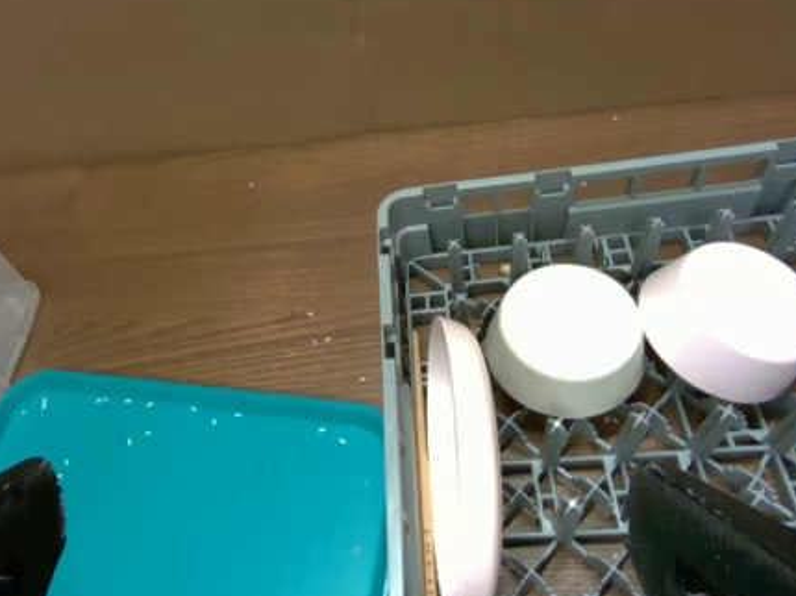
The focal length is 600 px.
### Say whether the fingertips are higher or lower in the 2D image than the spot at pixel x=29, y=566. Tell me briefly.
The fingertips are higher in the 2D image.

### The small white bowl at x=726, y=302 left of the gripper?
no

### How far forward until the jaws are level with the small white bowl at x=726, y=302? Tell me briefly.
11.5 inches forward.

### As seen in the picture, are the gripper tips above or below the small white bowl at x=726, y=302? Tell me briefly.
In the picture, the gripper tips are below the small white bowl at x=726, y=302.

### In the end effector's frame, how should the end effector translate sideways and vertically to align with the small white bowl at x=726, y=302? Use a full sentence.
It's 10.2 inches right and 4.6 inches down in the gripper's frame.

